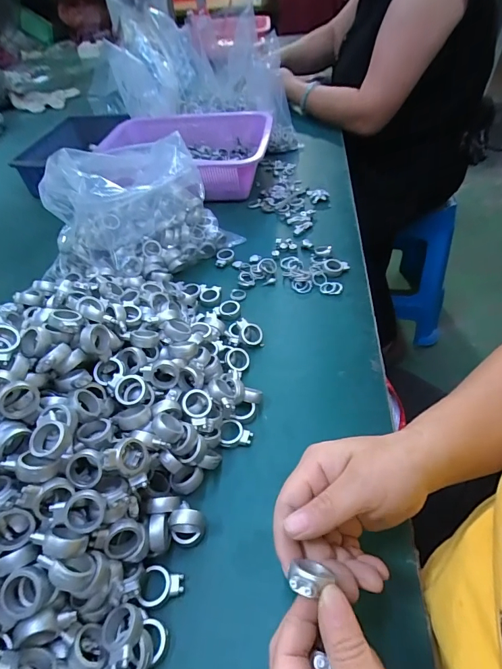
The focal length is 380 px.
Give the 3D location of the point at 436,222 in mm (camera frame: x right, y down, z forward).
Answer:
(491, -297, 1012)

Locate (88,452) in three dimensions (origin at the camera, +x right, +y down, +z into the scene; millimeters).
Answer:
(-115, 84, 271)

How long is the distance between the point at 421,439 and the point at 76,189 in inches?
15.90

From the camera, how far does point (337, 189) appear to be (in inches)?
24.75

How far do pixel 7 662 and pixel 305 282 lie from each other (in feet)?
1.41

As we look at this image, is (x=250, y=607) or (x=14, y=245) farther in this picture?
(x=14, y=245)

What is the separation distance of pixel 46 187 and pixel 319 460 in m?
0.41

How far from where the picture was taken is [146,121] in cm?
73.7

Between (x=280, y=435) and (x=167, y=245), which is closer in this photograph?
(x=280, y=435)

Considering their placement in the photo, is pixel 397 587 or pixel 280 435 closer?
pixel 397 587

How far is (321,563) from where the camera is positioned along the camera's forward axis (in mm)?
230

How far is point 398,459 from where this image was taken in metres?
0.24

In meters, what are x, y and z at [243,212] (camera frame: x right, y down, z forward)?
(-0.012, -0.199, 0.627)

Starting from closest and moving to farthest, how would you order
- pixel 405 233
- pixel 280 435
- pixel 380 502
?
pixel 380 502 → pixel 280 435 → pixel 405 233

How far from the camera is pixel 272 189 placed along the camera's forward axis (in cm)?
64.9

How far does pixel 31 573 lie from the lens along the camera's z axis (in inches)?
9.08

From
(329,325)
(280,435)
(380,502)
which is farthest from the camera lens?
(329,325)

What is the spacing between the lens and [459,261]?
148.0 cm

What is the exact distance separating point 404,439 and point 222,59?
887 mm

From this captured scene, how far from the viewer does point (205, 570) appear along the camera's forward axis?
0.945 ft

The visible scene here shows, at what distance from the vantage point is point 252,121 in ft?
2.28

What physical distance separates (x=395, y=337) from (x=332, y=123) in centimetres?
65.6

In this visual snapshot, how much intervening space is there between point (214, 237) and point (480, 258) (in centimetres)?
131.7
